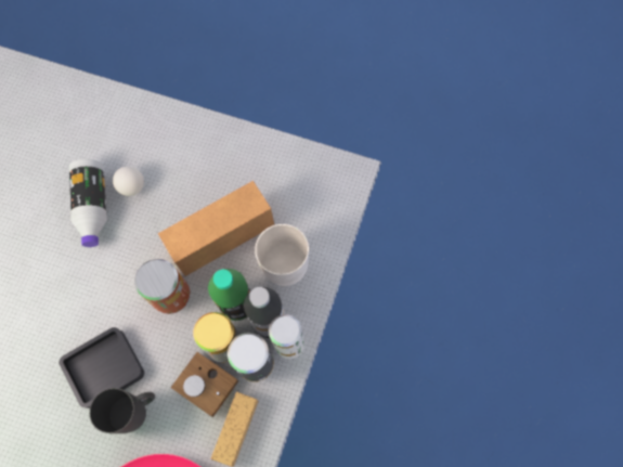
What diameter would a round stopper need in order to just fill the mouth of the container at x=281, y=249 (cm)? 9.1
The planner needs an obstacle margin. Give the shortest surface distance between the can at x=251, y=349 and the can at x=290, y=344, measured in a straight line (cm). 1.0
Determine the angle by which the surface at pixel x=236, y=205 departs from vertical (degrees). 90
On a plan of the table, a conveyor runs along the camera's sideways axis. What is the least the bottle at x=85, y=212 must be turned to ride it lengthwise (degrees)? 81
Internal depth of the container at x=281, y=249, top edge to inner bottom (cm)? 8.4
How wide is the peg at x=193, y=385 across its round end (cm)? 3.5
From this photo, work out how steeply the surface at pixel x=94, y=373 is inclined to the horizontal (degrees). 0
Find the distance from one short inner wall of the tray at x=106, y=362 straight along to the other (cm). 10.3
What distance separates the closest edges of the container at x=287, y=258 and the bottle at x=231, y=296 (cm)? 3.7
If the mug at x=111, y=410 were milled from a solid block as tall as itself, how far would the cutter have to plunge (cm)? 8.5
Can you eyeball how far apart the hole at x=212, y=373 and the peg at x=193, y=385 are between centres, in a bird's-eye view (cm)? 3.6
